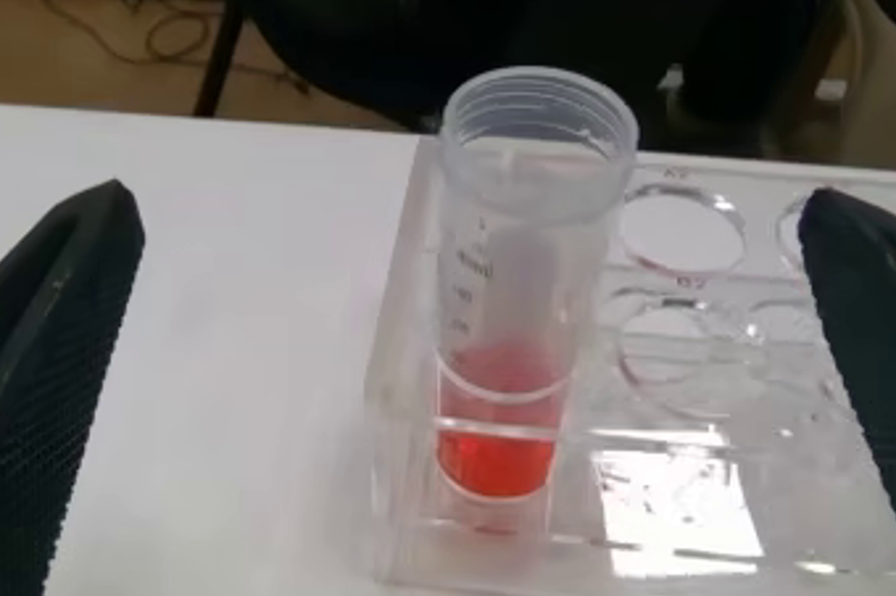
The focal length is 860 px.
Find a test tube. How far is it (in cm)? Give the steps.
Location: (538, 127)
Endpoints: (437, 281), (593, 285)
Apparent size = sqrt((593 - 437)^2 + (285 - 281)^2) = 156 px
Physical size ≈ 2.8 cm
Distance from the camera = focal length * physical size / apparent size = 860 * 2.8 / 156 = 15.4 cm
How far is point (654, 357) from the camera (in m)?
0.216
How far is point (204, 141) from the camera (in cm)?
33.5
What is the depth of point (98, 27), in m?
1.812
